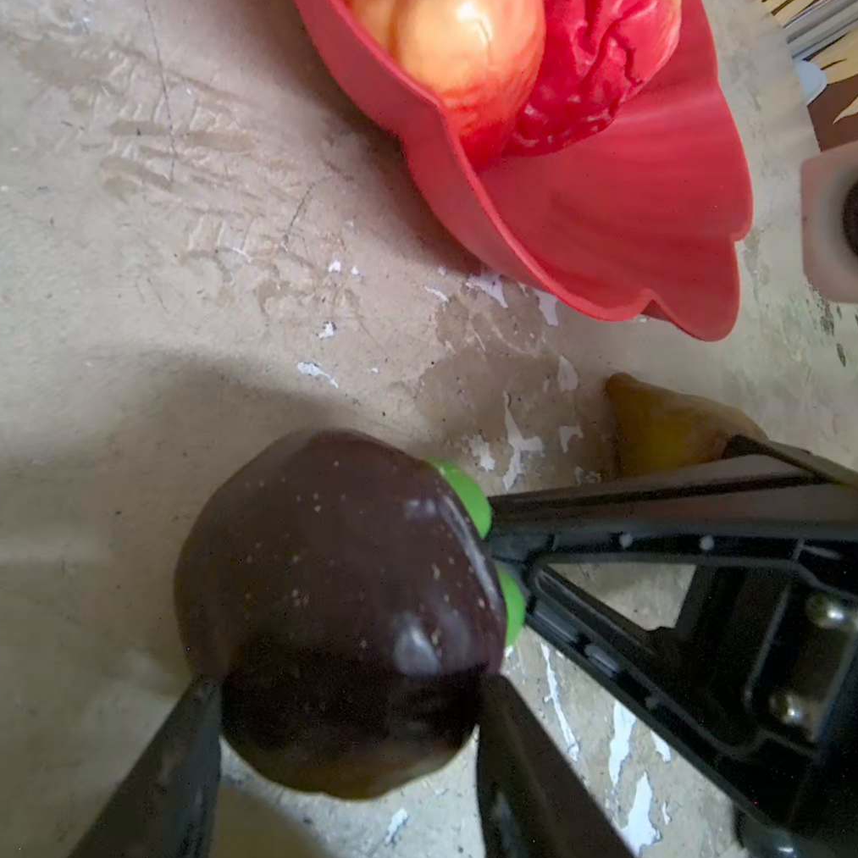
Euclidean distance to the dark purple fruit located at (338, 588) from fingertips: 2.3 centimeters.
